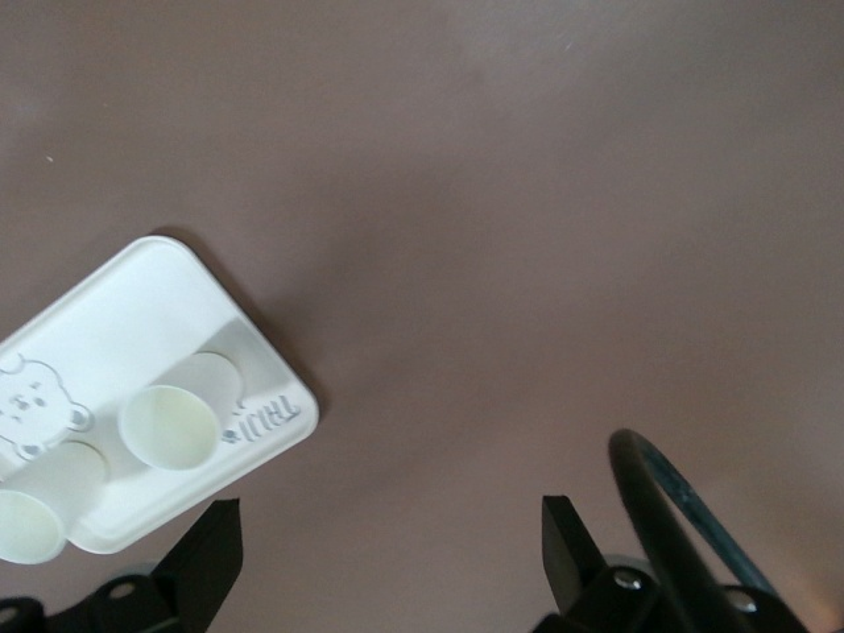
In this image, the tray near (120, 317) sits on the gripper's left.
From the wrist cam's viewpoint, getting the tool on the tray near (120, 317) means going up.
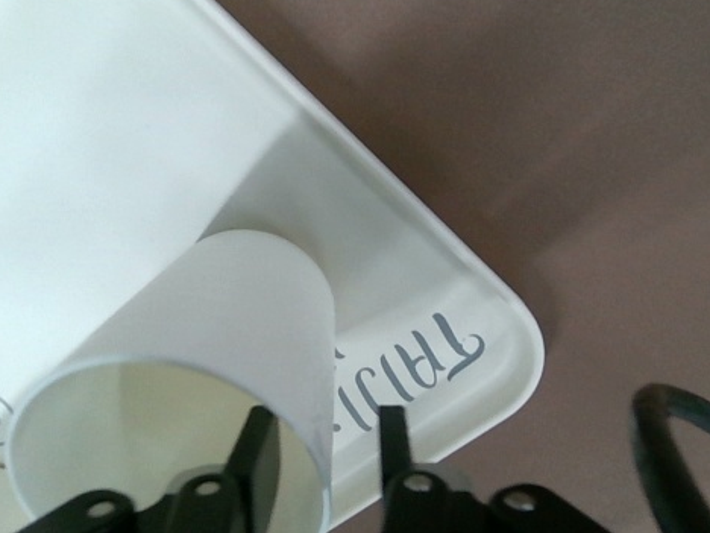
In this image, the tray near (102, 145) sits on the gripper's left.
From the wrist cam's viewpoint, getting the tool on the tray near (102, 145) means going up.
